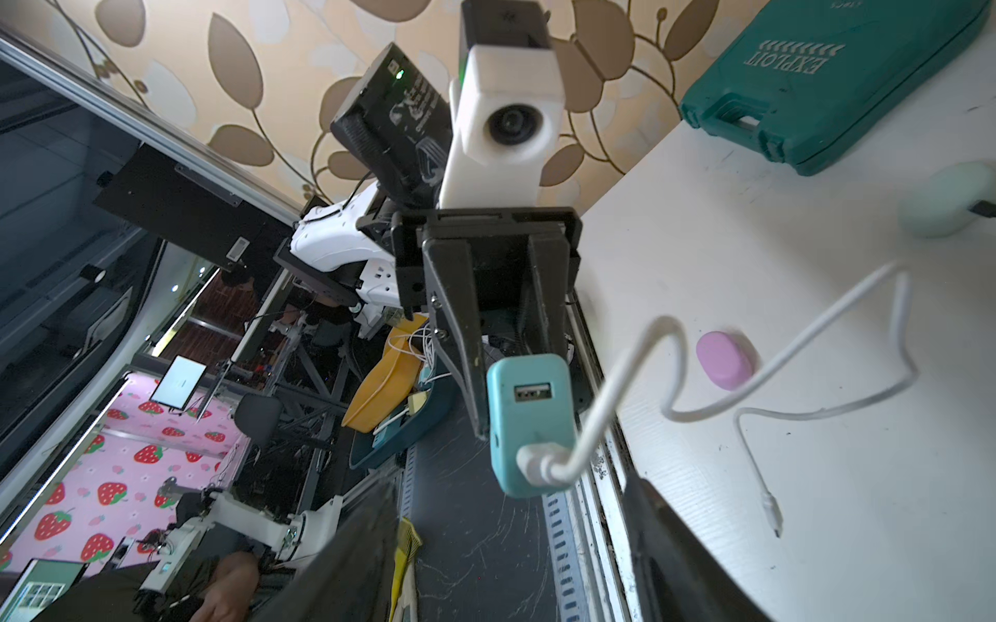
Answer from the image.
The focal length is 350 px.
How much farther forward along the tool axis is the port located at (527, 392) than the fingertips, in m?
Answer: 0.031
